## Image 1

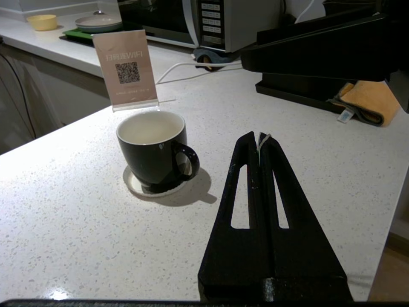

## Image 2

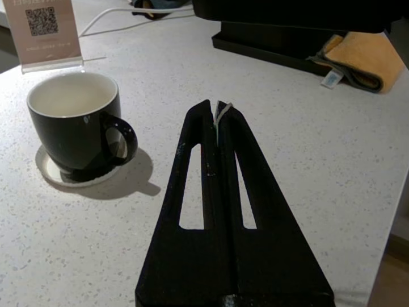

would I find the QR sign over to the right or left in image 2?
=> left
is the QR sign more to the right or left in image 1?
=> left
